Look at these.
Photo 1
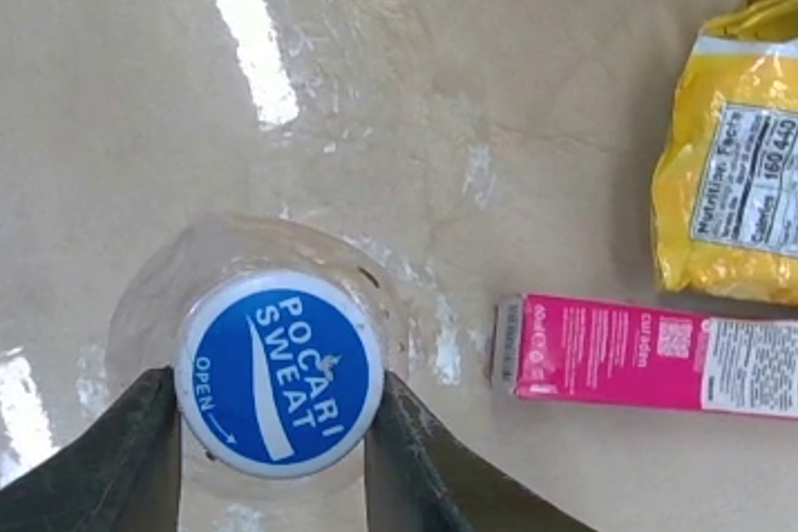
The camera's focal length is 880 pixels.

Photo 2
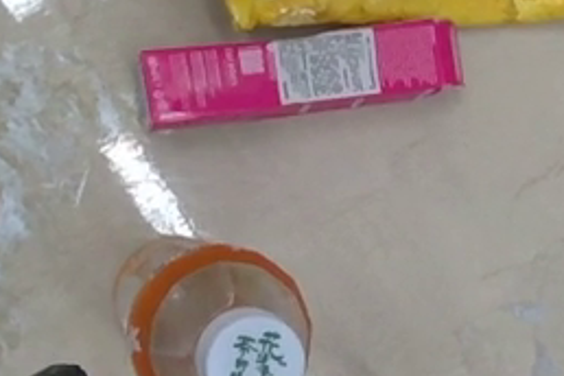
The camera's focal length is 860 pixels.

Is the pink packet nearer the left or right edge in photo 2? right
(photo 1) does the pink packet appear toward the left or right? right
